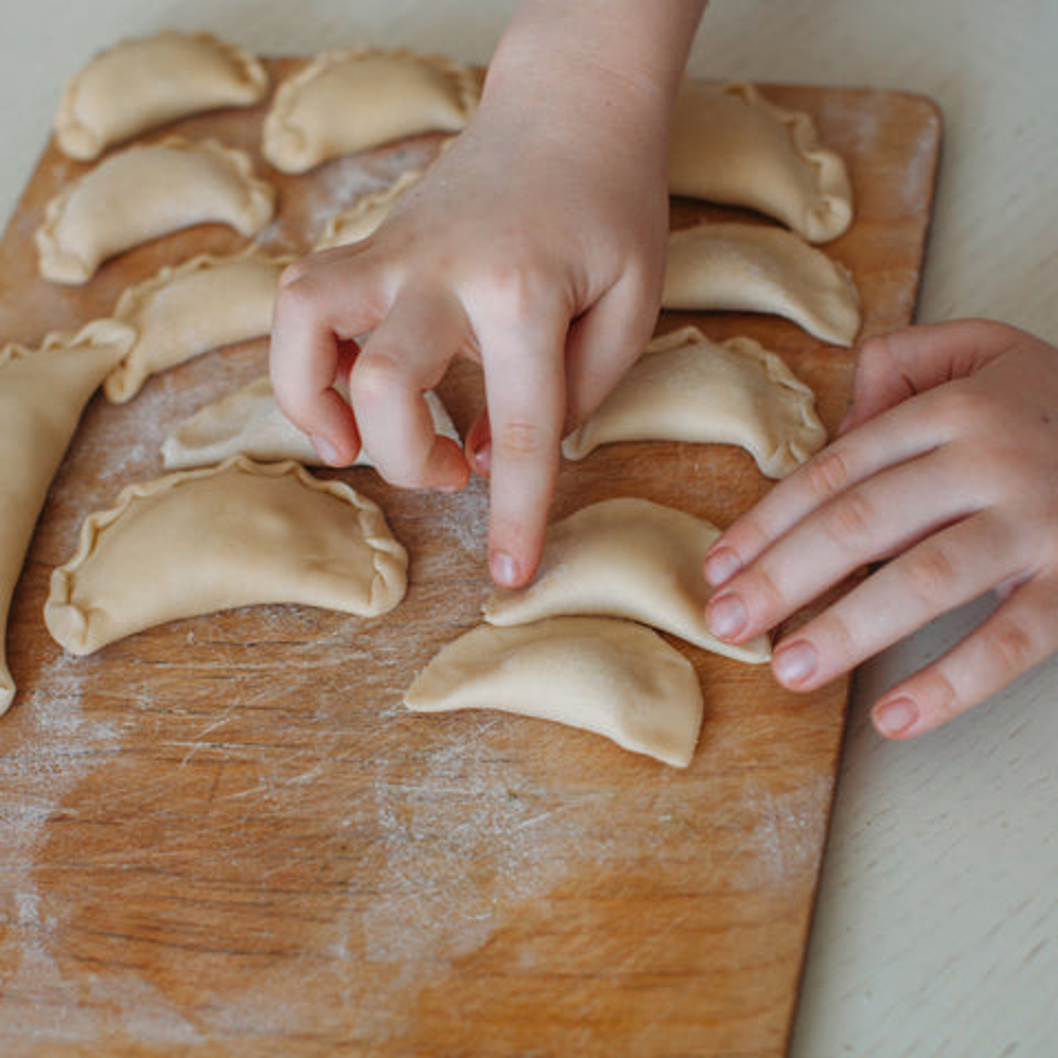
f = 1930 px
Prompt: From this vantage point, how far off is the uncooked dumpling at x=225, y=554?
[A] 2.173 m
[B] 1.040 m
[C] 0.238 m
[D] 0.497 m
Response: D

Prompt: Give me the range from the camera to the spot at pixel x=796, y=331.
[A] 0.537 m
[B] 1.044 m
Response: A

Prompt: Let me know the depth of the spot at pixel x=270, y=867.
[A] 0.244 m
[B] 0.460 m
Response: B

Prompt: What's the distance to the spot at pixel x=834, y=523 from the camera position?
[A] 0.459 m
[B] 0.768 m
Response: A

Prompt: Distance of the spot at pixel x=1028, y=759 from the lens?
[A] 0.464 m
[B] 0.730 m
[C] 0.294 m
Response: A

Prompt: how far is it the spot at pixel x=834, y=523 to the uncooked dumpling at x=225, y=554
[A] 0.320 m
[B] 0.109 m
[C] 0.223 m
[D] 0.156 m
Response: D

